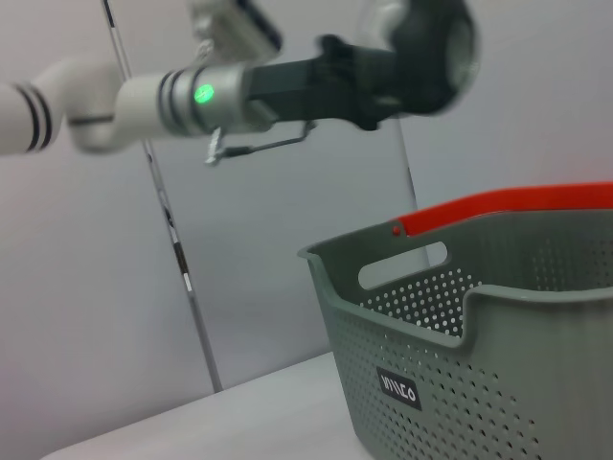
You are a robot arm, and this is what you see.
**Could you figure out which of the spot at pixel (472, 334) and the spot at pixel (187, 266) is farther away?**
The spot at pixel (187, 266)

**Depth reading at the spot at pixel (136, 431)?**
Approx. 721 mm

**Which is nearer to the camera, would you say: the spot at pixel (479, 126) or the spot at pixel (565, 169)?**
The spot at pixel (565, 169)

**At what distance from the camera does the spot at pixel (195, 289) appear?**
Approx. 783 mm

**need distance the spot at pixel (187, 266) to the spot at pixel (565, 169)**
Approx. 476 mm

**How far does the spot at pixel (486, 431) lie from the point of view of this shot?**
Approx. 342 mm

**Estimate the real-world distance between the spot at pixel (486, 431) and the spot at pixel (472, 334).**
Approx. 66 mm

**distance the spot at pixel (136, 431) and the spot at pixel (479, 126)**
Approx. 561 mm

